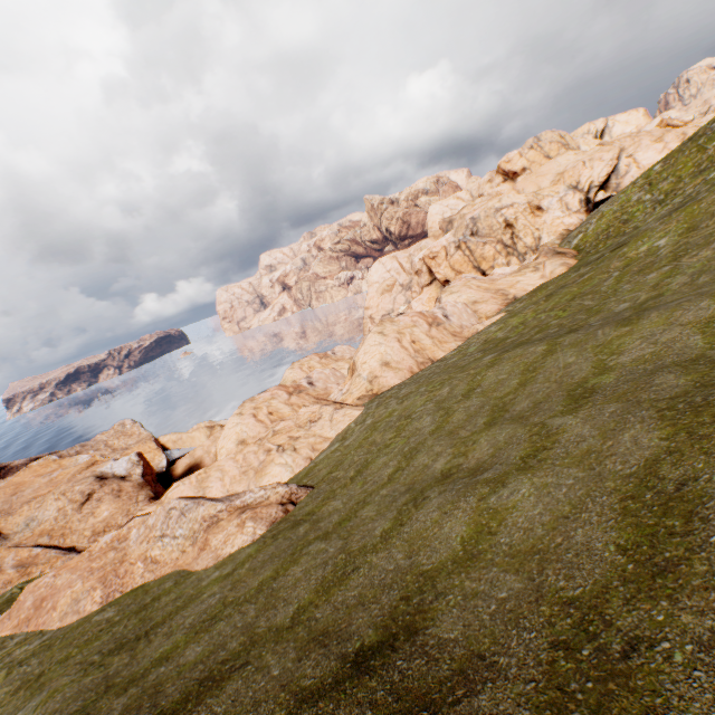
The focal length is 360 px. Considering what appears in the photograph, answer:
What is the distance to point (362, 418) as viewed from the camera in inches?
1028

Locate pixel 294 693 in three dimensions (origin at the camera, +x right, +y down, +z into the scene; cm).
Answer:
(-99, 527, 561)

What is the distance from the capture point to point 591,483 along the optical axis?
23.1 ft

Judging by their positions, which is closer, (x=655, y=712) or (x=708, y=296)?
(x=655, y=712)

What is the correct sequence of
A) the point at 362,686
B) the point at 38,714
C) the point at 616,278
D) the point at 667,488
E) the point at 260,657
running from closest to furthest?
the point at 362,686 → the point at 667,488 → the point at 260,657 → the point at 38,714 → the point at 616,278

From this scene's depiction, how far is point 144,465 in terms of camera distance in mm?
37312

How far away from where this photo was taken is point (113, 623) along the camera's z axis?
45.3 ft

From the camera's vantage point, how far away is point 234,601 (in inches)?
423

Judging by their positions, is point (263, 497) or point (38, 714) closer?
point (38, 714)

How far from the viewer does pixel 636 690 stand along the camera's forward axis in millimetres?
3363

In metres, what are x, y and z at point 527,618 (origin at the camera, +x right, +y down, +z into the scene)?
(2.36, 3.61, 4.95)

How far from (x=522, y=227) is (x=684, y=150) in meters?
22.3

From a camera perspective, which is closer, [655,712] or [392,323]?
[655,712]

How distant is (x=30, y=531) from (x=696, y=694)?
45788 mm

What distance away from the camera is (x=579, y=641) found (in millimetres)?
4172

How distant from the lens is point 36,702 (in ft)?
33.5

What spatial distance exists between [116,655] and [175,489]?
16412 millimetres

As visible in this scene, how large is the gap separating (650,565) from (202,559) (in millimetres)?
16959

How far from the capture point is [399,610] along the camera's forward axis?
663 centimetres

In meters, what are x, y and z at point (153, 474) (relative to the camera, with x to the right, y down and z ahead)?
(-21.60, 12.37, 37.88)

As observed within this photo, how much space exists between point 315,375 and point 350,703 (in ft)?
125

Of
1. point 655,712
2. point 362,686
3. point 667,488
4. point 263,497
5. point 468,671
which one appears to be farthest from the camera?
point 263,497

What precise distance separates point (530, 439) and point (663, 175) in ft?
186
